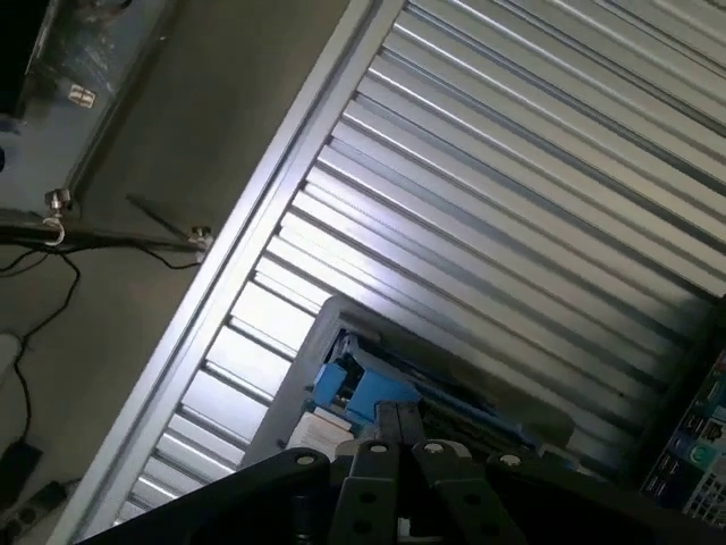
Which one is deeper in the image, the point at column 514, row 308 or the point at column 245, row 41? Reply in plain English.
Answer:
Of the pair the point at column 245, row 41 and the point at column 514, row 308, the one farther out is the point at column 245, row 41.
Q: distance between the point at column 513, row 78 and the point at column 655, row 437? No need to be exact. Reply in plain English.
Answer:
The 3D distance between the point at column 513, row 78 and the point at column 655, row 437 comes to 294 millimetres.
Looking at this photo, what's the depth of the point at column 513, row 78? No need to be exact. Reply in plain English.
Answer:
The point at column 513, row 78 sits 344 millimetres from the camera.
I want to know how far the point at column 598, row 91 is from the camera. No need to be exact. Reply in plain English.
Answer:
The point at column 598, row 91 sits 344 millimetres from the camera.
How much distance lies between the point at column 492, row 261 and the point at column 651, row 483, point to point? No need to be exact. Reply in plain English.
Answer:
The 3D distance between the point at column 492, row 261 and the point at column 651, row 483 comes to 198 millimetres.
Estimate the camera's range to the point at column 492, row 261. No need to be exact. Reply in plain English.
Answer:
The z-distance from the camera to the point at column 492, row 261 is 344 millimetres.
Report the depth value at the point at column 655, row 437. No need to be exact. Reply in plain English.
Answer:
The estimated depth of the point at column 655, row 437 from the camera is 333 millimetres.
